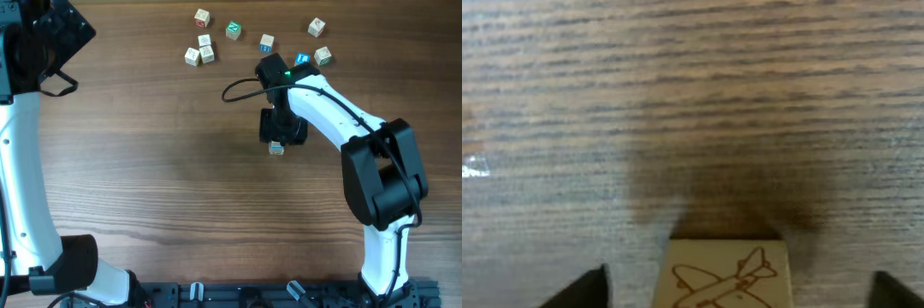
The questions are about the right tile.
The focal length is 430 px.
How far must the arm move sideways so the gripper is aligned with the tower at 713,295 (m)?
0.005 meters to the left

distance camera the tower at 713,295
Answer in m.
0.091 meters

